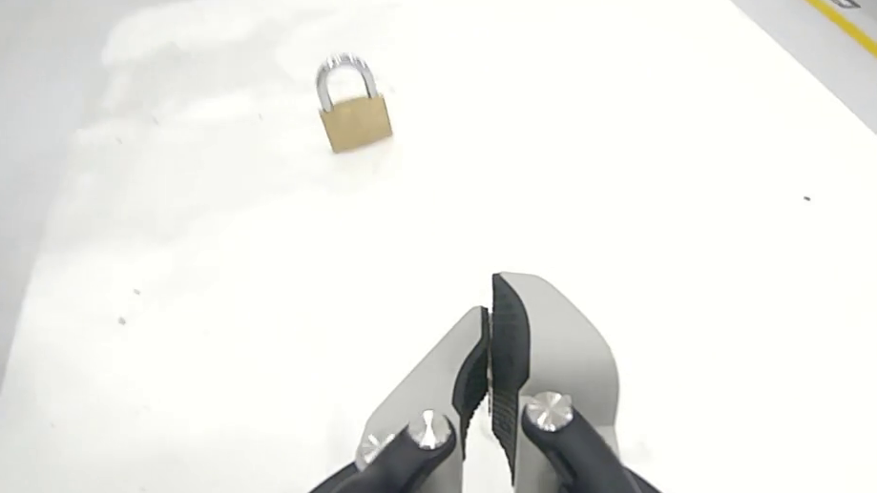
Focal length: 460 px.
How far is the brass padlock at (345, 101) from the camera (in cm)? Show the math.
True size ≈ 4.4 cm
Opposite edges: (321, 109), (377, 92)
Size in pixels = √((377 − 321)² + (109 − 92)²) = 59 px
Distance = focal length × true size / size in pixels = 460 × 4.4 / 59 = 34.3 cm
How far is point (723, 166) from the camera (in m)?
0.299
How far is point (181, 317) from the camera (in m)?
0.270
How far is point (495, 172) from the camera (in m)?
0.313
